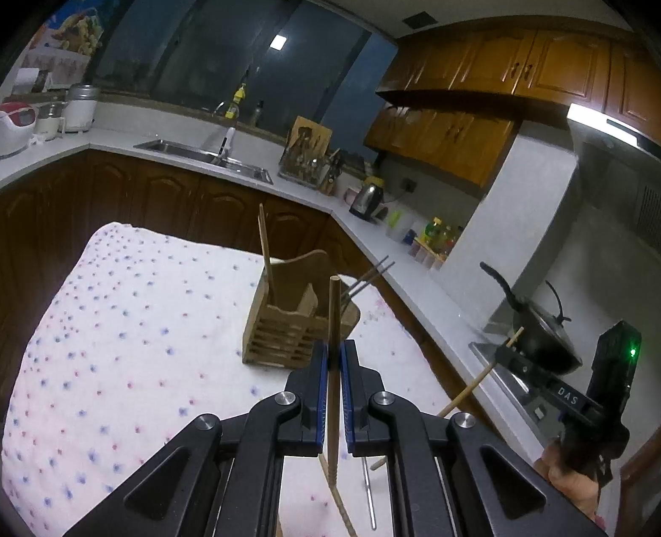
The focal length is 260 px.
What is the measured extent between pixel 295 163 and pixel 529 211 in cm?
137.8

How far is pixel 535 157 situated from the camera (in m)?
0.74

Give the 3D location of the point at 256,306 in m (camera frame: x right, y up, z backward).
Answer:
(-0.105, -0.053, -0.355)

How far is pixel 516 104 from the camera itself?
0.72 m

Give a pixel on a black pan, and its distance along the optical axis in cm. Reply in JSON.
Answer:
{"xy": [537, 330], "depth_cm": 54.7}

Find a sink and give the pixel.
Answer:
[203,159]

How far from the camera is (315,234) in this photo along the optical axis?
1514mm

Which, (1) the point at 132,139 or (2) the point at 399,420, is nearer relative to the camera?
(2) the point at 399,420

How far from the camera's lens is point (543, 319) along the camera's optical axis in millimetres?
537

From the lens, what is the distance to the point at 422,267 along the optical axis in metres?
1.22

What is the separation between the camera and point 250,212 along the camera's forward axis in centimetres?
131.4

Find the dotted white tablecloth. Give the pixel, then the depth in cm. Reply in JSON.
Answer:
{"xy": [131, 330], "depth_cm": 30.4}

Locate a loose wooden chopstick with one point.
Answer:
(345,510)

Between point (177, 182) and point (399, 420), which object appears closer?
point (399, 420)

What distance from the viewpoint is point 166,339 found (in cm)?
33.1

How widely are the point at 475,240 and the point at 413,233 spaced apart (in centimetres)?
62.4

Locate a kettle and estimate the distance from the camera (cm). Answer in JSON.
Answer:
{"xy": [366, 199], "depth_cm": 153.3}

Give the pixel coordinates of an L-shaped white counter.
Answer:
[415,280]

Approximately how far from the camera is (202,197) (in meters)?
1.18

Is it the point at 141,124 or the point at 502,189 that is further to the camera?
the point at 141,124

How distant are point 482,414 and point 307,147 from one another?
66.06 inches

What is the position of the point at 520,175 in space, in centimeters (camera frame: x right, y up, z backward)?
(77.2, 39.4, -80.8)

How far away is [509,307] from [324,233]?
1.04 metres
